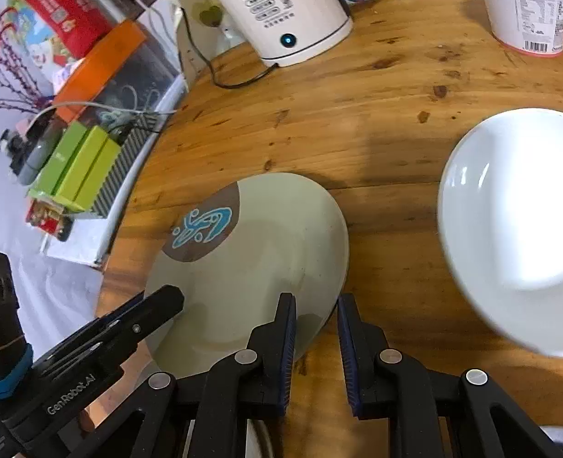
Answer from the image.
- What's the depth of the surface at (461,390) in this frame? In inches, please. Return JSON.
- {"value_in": 2.2}
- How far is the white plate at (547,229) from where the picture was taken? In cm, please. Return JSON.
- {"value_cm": 9.5}
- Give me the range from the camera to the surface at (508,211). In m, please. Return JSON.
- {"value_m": 0.101}
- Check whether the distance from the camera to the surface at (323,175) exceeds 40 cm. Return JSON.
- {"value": false}
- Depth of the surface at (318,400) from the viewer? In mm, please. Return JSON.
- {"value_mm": 147}
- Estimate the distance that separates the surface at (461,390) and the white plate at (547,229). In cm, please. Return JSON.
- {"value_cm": 10.4}
